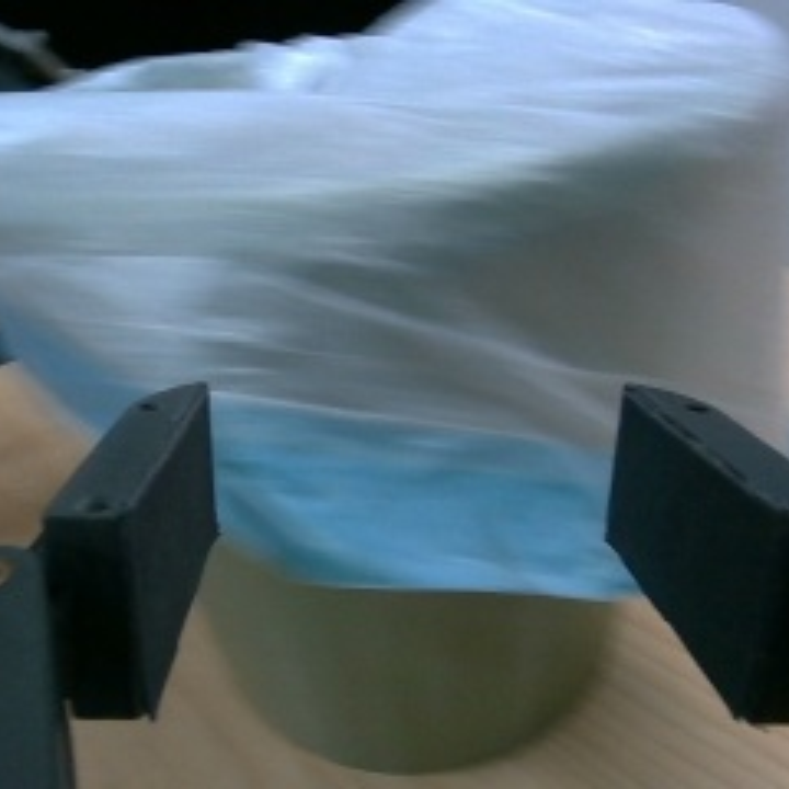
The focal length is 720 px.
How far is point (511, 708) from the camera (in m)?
0.224
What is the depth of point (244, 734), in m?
0.252
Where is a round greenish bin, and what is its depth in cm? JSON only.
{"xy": [412, 675], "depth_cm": 20.7}
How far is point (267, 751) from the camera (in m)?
0.246
